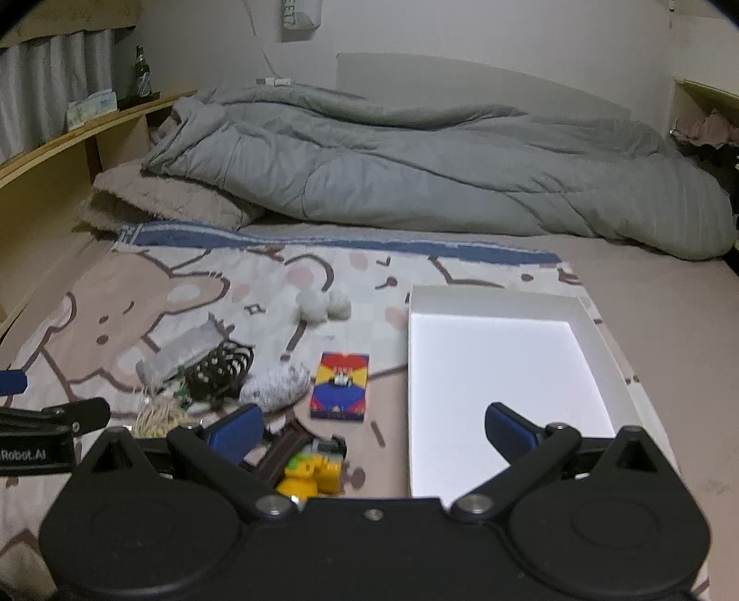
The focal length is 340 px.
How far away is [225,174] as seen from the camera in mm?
649

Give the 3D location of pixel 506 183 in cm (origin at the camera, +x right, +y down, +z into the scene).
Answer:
(29.9, -31.5, 70.7)

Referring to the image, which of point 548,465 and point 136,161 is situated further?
point 136,161

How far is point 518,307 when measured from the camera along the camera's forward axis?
0.491 meters

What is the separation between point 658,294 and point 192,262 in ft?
3.241

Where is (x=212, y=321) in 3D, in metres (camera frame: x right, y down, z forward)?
(-0.248, 0.000, 0.481)

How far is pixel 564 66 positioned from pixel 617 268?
84.5 cm

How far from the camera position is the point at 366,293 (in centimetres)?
53.3

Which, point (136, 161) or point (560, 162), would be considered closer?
point (136, 161)

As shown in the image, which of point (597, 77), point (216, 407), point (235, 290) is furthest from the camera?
point (597, 77)

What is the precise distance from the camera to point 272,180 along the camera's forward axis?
678 mm

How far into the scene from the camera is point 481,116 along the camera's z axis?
0.913 meters

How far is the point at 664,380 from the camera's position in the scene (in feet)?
1.330

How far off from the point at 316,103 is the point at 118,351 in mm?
808

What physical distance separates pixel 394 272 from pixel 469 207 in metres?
0.290

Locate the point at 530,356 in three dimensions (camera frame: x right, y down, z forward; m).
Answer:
(0.214, 0.048, 0.443)

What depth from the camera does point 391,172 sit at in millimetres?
725

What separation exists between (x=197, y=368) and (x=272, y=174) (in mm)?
494

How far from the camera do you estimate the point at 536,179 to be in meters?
0.699

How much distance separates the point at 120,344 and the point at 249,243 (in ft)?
1.090

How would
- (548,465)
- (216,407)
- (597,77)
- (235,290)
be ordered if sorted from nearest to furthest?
(548,465)
(216,407)
(235,290)
(597,77)

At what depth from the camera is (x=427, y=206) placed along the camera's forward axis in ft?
2.332

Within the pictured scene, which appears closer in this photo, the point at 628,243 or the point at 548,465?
the point at 548,465
